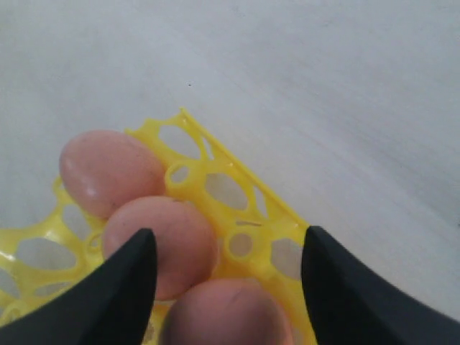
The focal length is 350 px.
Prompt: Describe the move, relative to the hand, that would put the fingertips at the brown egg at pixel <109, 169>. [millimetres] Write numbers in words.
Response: Fifty-four millimetres to the left, ten millimetres up and fifty-one millimetres forward

